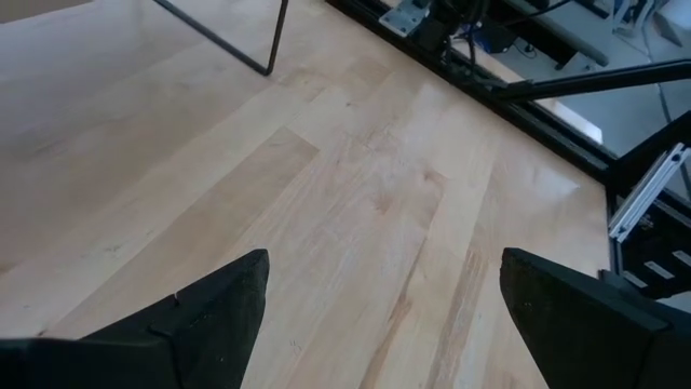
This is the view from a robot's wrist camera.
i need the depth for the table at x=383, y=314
That's 292 mm.
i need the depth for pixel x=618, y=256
That's 455 mm.
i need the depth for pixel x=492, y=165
That's 468 mm.
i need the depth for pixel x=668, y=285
That's 591 mm.
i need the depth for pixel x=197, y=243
That's 269 mm.
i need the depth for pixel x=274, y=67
That's 422 mm.
